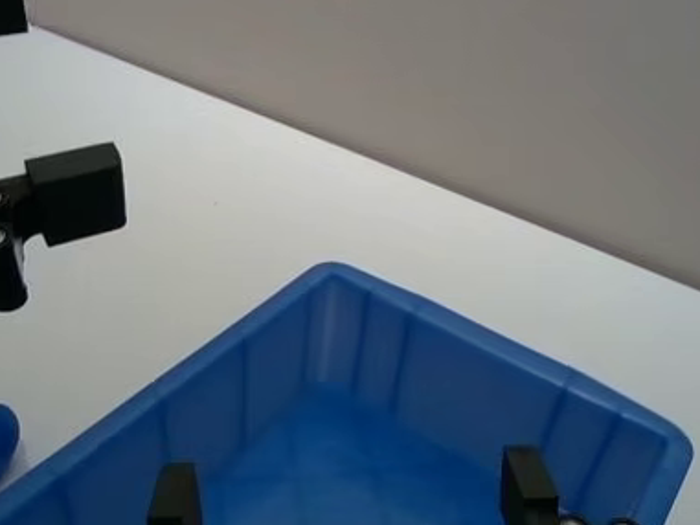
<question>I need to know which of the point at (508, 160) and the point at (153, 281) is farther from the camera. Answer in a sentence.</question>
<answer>It's the point at (508, 160).</answer>
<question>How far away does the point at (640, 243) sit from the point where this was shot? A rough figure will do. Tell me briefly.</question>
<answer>Approximately 20 inches.</answer>
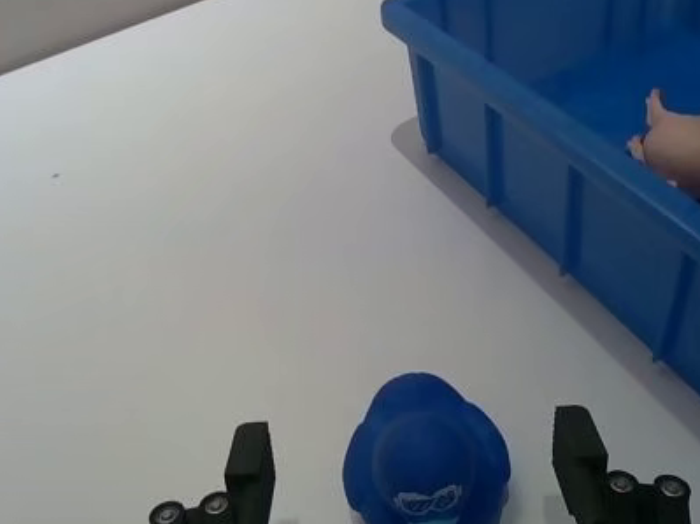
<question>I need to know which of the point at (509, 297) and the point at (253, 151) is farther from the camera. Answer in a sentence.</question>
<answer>It's the point at (253, 151).</answer>
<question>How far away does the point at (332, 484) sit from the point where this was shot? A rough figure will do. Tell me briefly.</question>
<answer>Approximately 9 inches.</answer>
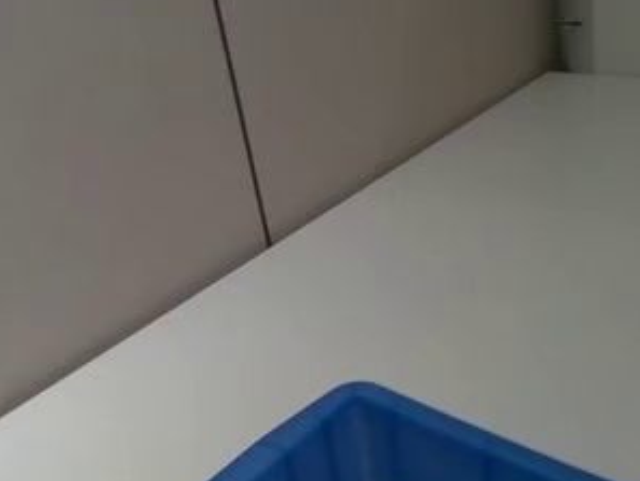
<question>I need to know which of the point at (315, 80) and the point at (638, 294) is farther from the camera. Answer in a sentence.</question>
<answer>It's the point at (315, 80).</answer>
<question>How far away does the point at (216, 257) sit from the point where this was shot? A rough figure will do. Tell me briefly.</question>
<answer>Approximately 25 inches.</answer>
